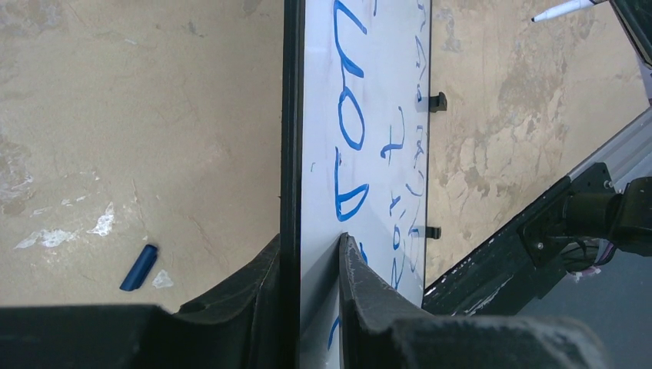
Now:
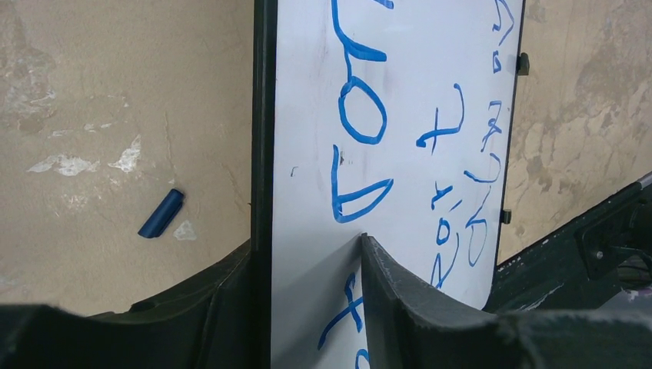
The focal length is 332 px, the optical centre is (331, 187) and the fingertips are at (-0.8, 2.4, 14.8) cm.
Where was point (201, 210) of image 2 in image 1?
[174, 259]
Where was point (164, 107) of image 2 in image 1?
[131, 175]
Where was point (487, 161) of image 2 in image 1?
[417, 177]
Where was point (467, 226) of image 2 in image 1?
[408, 234]
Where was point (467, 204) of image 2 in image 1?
[408, 213]
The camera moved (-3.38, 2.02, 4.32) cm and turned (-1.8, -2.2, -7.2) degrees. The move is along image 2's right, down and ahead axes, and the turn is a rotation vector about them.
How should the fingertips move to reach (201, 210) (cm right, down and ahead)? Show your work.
Same point in image 1: (174, 259)
Lens distortion: small
Corrected for the turn = (174, 259) rotated by (1.8, 2.2, 7.2) degrees = (183, 228)
Parallax in x = 183 - 201 = -18 px
Pixels from centre = 183 - 331 = -148 px
Depth = (focal length × move right - pixels from centre × move ahead) / parallax = (332 × (-3.38) - (-148) × 4.32) / (-18) = (-1122.16 - (-639.36)) / (-18) = -482.8 / (-18) = 26.8 cm
Right of the camera = (x - centre x) × depth / focal length = (201 - 331) × 26.8 / 332 = -10.5 cm
Down from the camera = (y - centre y) × depth / focal length = (210 - 187) × 26.8 / 332 = 1.9 cm
From the fingertips = (right, down, depth) - fingertips = (-10.5, 1.9, 26.8) - (-0.8, 2.4, 14.8) = (-9.7, -0.5, 12.0) cm
Between the fingers? no
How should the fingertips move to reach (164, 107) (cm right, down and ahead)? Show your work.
Same point in image 1: (131, 175)
Lens distortion: small
Corrected for the turn = (131, 175) rotated by (1.8, 2.2, 7.2) degrees = (151, 141)
Parallax in y = 141 - 107 = 34 px
Pixels from centre = 141 - 187 = -46 px
Depth = (focal length × move down - pixels from centre × move ahead) / parallax = (332 × 2.02 - (-46) × 4.32) / 34 = (670.64 - (-198.72)) / 34 = 869.36 / 34 = 25.6 cm
Right of the camera = (x - centre x) × depth / focal length = (164 - 331) × 25.6 / 332 = -12.9 cm
Down from the camera = (y - centre y) × depth / focal length = (107 - 187) × 25.6 / 332 = -6.2 cm
From the fingertips = (right, down, depth) - fingertips = (-12.9, -6.2, 25.6) - (-0.8, 2.4, 14.8) = (-12.1, -8.6, 10.8) cm
Between the fingers? no
